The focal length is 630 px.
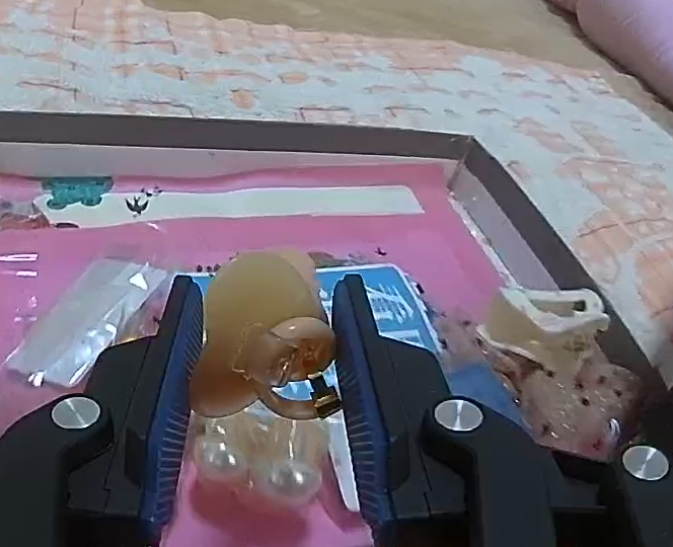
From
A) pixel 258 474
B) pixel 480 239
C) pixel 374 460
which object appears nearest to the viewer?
pixel 374 460

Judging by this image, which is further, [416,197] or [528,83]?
[528,83]

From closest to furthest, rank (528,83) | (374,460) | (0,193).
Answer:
(374,460) → (0,193) → (528,83)

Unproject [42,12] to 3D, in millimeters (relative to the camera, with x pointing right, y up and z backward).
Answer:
(-231, 199, -420)

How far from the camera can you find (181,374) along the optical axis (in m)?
0.100

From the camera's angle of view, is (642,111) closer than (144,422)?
No

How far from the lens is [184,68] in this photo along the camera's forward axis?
0.414m

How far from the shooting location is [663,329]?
362 mm

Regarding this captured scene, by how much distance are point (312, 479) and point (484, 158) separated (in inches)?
9.79

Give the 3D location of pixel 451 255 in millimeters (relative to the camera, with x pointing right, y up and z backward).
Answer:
(66, 9, -357)

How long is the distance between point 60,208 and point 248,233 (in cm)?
9.7

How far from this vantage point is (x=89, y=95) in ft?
1.183

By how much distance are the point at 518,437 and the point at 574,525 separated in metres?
0.015

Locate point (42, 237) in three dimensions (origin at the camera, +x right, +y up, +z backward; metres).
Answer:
(-0.136, 0.013, -0.269)

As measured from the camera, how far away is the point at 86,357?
0.207 metres

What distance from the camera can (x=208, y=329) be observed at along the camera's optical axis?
120mm

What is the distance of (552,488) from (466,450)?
13mm

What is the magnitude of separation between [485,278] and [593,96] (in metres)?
0.432

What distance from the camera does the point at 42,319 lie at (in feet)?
0.747

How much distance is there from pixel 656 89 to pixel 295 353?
837 mm

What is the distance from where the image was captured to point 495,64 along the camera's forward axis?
2.062 ft

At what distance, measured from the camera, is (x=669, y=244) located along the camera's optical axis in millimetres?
444

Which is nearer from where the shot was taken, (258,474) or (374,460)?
(374,460)
